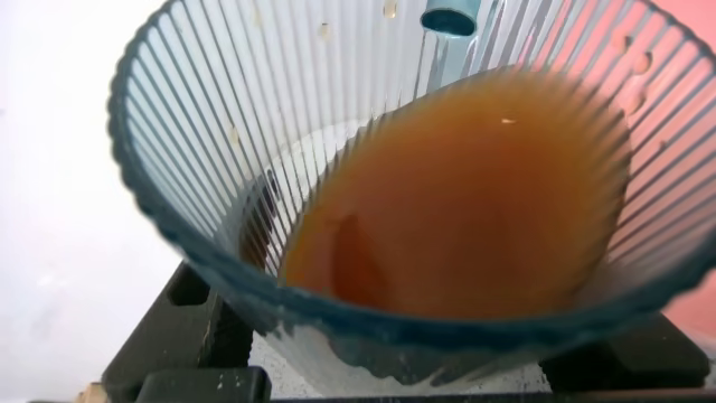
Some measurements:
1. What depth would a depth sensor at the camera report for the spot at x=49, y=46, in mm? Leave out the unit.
302
